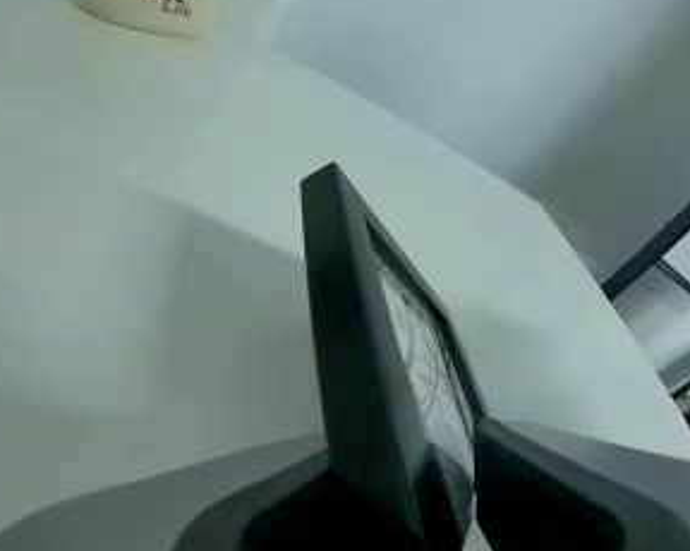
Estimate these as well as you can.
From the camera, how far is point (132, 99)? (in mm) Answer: about 195 mm
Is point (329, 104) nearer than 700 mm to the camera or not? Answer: yes
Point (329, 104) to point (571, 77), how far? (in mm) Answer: about 526 mm
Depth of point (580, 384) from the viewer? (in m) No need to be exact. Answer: about 0.23 m
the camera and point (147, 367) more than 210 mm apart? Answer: no
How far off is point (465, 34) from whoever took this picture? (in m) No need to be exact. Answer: about 0.51 m
